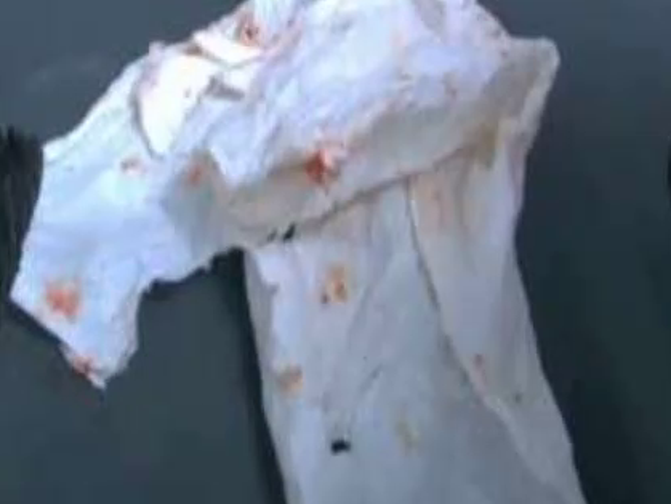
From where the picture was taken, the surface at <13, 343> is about 0.12 m away.
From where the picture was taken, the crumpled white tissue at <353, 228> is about 0.13 m away.
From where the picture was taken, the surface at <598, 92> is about 0.17 m away.
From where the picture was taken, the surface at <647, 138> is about 0.16 m away.
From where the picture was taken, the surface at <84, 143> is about 0.13 m away.
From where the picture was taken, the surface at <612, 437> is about 0.13 m away.
